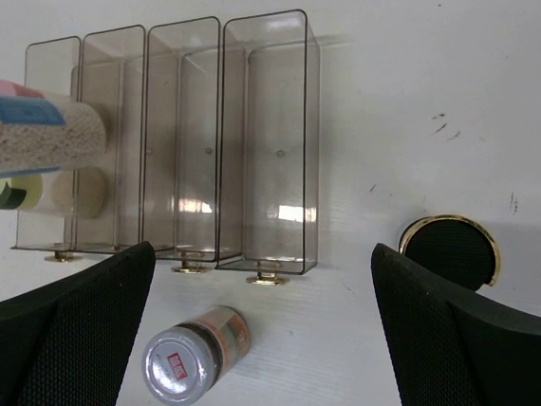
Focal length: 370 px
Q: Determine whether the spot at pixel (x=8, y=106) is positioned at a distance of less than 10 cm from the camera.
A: no
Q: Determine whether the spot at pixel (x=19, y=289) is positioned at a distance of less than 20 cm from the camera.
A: no
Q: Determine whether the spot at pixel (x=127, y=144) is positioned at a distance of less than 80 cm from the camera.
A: yes
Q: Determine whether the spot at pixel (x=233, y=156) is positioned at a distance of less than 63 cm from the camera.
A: yes
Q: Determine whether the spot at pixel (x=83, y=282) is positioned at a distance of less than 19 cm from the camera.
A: yes
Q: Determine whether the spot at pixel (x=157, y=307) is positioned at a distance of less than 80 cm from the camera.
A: yes
